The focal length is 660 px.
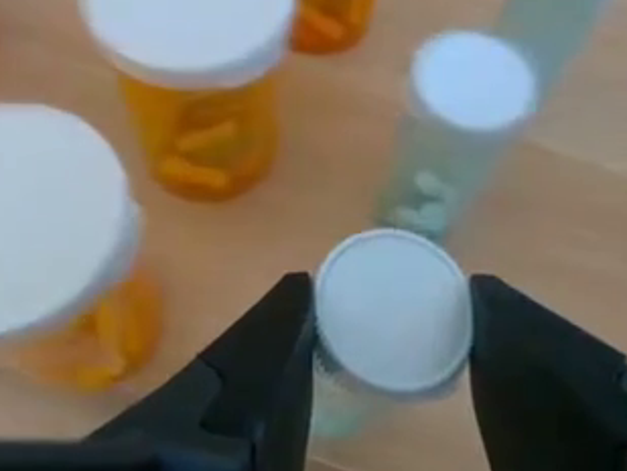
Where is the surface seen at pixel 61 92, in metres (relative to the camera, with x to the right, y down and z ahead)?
(-0.079, -0.045, 0.205)

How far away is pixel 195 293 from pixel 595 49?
158 millimetres

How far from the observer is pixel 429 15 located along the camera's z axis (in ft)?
0.736

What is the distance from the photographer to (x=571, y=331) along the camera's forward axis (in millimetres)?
82

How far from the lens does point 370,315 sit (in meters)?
0.101

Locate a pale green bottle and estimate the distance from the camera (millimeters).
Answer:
(388, 321), 100 millimeters

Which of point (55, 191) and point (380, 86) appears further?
point (380, 86)

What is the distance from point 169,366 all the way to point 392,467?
6.2cm

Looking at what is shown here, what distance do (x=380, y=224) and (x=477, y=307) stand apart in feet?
0.317

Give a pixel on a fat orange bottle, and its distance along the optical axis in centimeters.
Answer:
(7, 262), 11.2 centimeters

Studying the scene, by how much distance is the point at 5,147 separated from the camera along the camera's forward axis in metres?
0.121

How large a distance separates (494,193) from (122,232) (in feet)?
0.394

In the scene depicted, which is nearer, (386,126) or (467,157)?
(467,157)

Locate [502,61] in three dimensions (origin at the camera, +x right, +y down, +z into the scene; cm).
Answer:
(4.1, -3.8, 14.0)

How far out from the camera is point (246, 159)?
0.177 meters

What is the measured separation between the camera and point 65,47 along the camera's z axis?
0.212m

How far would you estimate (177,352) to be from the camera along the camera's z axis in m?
0.175

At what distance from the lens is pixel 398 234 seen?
0.107m
